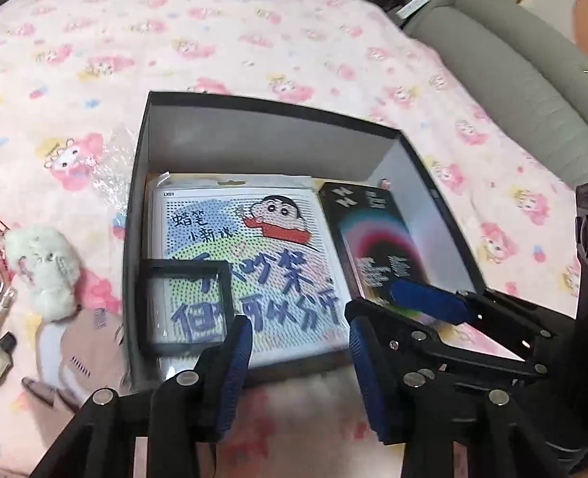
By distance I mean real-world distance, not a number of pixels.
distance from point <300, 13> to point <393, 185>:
80 centimetres
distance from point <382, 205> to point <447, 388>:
29 centimetres
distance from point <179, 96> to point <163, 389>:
25 centimetres
